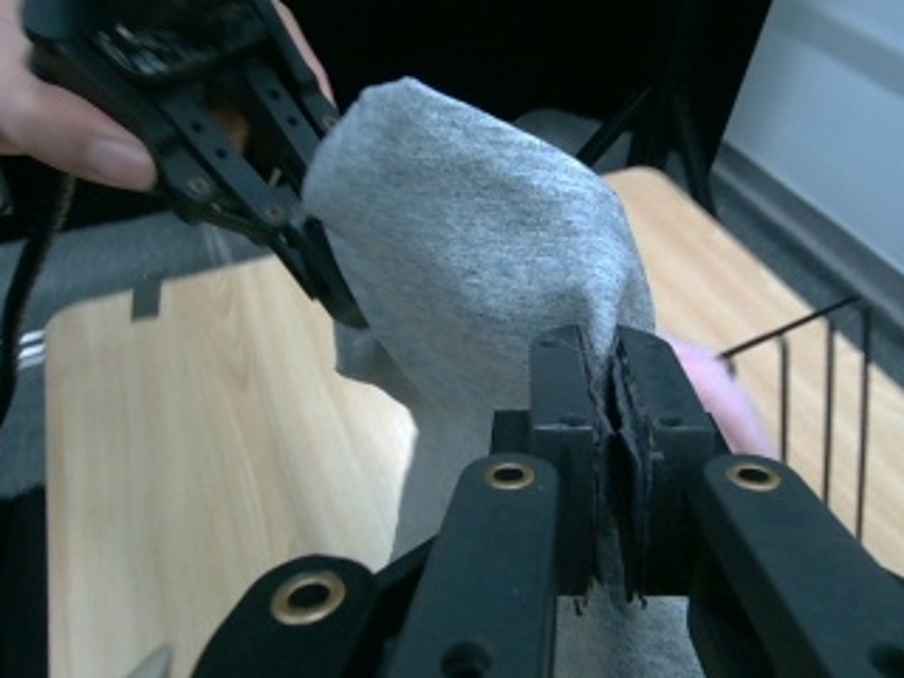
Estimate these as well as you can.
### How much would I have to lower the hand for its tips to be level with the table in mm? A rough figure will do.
about 290 mm

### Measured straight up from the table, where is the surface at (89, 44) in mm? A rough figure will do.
about 295 mm

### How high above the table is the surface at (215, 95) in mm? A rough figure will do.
about 273 mm

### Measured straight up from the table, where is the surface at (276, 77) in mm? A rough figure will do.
about 276 mm

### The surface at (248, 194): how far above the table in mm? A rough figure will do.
about 259 mm

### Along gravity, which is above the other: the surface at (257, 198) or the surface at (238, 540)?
the surface at (257, 198)

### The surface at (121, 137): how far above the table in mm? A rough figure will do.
about 275 mm

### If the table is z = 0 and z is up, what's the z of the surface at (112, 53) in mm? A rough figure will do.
about 294 mm

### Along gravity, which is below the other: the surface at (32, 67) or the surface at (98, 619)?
the surface at (98, 619)

